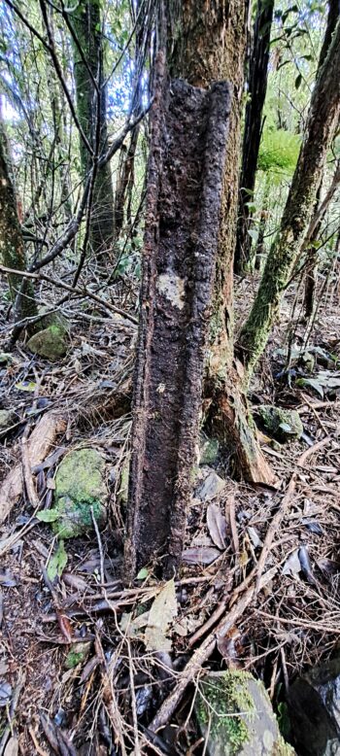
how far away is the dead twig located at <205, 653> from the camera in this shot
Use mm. 722
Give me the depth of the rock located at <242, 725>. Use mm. 648
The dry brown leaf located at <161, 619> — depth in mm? 753
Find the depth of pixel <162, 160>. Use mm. 621
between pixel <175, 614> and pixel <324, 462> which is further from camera pixel <324, 462>
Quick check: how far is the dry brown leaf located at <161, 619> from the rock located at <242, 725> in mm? 192
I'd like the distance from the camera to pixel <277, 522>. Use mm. 931
